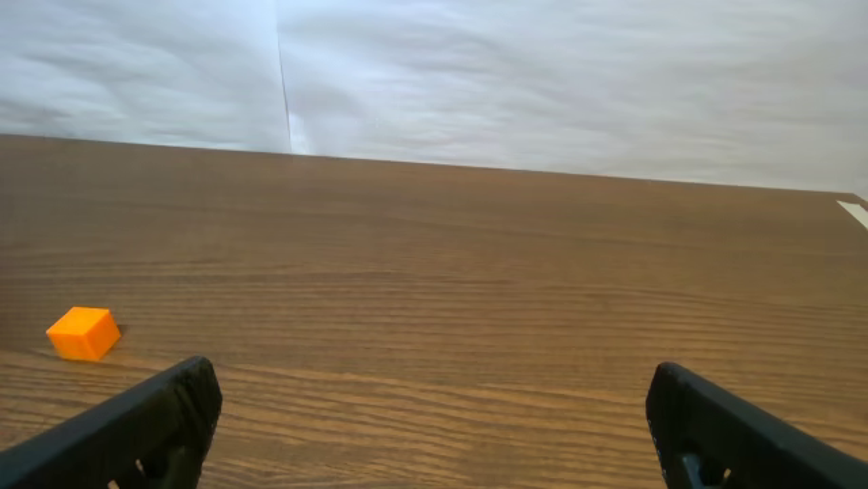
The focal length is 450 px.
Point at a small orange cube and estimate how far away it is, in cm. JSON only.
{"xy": [83, 333], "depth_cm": 30.1}
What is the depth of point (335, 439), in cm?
27.0
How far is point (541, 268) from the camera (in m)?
0.438
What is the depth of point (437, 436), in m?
0.275
